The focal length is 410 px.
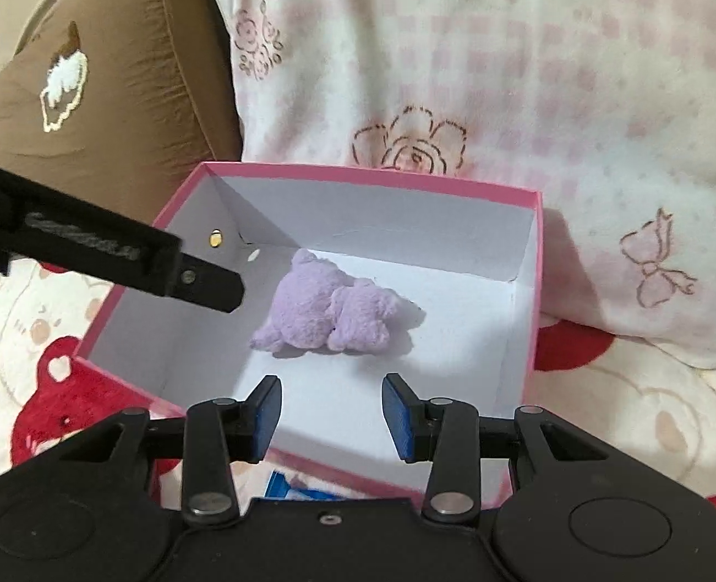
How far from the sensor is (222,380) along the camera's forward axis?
0.332 m

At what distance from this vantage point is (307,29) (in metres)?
0.273

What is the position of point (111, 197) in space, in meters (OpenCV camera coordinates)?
(-0.288, -0.110, 0.410)

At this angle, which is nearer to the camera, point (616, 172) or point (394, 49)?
point (616, 172)

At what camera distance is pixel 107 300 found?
0.859ft

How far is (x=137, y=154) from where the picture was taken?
37.7 cm

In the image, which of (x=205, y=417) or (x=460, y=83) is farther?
(x=460, y=83)

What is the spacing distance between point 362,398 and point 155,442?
24.2 cm

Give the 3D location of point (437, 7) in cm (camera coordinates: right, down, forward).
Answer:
(5.9, -19.8, 23.3)

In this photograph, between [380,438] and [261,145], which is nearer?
[380,438]

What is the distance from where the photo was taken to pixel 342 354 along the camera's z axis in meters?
0.330

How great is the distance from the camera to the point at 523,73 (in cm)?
23.8

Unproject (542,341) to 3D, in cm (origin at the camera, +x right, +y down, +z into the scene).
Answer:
(15.2, 4.1, 31.1)

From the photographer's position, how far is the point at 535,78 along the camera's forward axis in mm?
237

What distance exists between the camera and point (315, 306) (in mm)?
317

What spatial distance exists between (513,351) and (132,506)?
259 millimetres

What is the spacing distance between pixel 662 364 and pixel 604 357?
2.35 inches

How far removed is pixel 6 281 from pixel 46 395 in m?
0.278

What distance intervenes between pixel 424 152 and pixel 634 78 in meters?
0.175

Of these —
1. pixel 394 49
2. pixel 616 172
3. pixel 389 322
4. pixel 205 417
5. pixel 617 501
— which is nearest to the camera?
pixel 617 501

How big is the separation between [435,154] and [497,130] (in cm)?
5.4

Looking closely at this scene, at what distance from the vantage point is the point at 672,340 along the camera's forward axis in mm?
262

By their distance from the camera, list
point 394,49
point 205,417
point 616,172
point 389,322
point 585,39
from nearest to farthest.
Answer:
1. point 205,417
2. point 585,39
3. point 616,172
4. point 394,49
5. point 389,322
